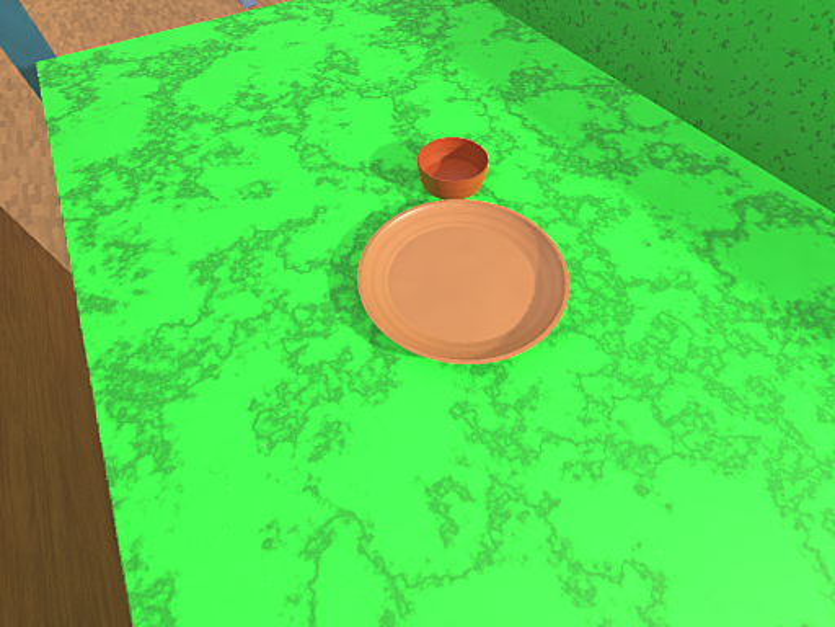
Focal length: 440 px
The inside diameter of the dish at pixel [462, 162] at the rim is 7 centimetres.
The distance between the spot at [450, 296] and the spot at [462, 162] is 19 centimetres.
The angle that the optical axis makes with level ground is 56°.
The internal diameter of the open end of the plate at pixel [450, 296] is 18 centimetres.
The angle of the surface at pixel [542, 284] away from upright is 71°.
